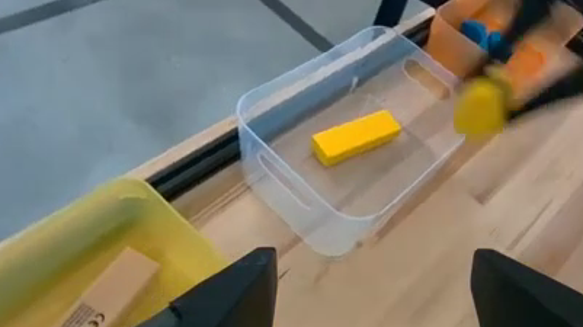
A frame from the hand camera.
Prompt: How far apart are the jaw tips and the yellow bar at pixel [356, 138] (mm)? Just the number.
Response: 349

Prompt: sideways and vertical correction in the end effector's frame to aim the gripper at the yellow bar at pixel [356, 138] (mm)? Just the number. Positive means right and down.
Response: [4, 52]

